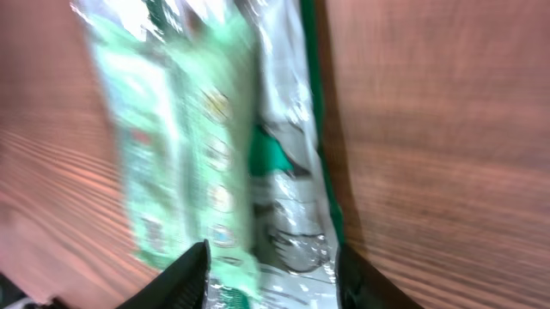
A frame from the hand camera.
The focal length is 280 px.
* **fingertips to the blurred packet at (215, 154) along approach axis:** 0.032 meters.
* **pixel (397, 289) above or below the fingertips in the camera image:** Below.
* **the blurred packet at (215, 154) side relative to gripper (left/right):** Left.
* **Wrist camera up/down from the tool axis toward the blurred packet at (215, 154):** Up.
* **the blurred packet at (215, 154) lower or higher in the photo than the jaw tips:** Higher.
